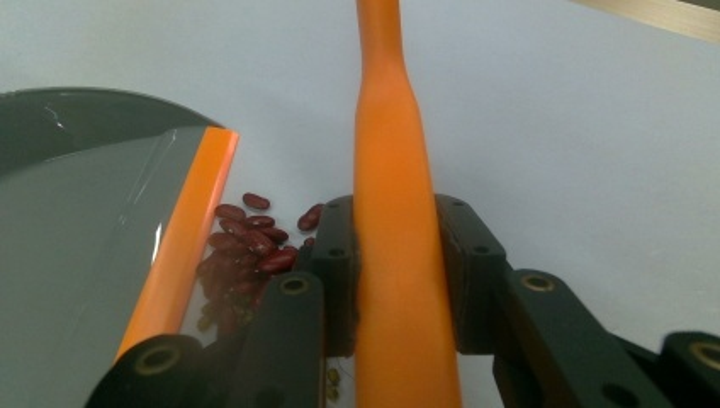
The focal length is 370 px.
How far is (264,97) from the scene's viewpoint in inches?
8.75

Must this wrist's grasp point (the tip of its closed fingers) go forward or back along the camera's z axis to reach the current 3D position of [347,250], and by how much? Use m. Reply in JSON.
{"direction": "back", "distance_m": 0.030}

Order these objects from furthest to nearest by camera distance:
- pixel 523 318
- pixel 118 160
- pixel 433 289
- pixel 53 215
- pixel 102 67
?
1. pixel 102 67
2. pixel 118 160
3. pixel 53 215
4. pixel 433 289
5. pixel 523 318

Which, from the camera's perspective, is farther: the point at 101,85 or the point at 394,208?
the point at 101,85

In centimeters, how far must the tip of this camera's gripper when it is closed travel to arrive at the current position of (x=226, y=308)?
7.6

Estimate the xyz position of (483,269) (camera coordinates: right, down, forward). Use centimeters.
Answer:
(2.6, 1.4, 7.8)

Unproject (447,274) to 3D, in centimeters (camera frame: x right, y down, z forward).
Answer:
(2.1, 1.7, 8.9)

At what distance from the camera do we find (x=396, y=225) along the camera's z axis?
99mm

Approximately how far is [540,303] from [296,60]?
0.223m

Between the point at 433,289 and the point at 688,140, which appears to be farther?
the point at 688,140

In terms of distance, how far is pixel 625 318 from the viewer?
5.81 inches

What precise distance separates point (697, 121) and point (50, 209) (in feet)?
1.181

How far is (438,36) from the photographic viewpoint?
0.258 m

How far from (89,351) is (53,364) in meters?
0.011

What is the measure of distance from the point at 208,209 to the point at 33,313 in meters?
0.078

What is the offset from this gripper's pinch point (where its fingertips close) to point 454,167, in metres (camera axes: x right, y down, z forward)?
(0.040, -0.025, 0.079)

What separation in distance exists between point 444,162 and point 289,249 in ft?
0.303

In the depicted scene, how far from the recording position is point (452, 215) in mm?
100

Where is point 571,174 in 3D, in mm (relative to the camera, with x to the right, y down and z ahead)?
(109, -15, 189)

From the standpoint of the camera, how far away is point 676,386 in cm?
5.6

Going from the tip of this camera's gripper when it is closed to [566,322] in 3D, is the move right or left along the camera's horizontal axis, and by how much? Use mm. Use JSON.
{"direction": "right", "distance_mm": 25}

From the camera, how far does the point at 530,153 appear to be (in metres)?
0.197

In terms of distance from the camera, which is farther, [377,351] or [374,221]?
[374,221]

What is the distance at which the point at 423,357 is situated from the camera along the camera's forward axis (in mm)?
79

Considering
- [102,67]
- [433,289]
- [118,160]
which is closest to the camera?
[433,289]

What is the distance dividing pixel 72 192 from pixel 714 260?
0.319 meters

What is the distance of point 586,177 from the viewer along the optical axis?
0.188m
